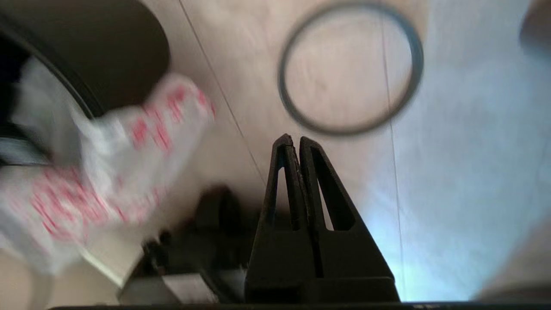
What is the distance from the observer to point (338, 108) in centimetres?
54.7

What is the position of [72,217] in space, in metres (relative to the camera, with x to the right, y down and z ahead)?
(-0.261, 0.079, 0.350)

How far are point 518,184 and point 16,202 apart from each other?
3.108ft

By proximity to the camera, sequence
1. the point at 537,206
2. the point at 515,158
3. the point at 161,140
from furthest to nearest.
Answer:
the point at 537,206 > the point at 515,158 > the point at 161,140

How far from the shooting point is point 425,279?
0.895 meters

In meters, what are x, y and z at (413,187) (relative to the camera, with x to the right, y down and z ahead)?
(0.328, 0.078, 0.665)

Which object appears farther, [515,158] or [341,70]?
[515,158]

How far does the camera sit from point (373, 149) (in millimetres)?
603

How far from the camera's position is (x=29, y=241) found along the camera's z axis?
1.199 ft

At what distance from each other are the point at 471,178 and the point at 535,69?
25.8cm

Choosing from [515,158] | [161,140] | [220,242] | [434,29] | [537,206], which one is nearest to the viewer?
[161,140]

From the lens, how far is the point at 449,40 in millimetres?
460

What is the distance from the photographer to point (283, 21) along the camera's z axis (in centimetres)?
45.4

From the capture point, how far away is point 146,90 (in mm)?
384

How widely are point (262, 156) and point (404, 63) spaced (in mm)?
338

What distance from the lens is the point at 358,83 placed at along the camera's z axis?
513 millimetres

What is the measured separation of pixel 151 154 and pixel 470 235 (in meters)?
0.837

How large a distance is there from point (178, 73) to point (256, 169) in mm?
269

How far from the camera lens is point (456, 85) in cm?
50.6

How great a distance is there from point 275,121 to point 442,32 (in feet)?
1.080

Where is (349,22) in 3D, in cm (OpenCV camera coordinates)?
(11.8, -21.7, 44.9)

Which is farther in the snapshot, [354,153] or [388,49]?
[354,153]
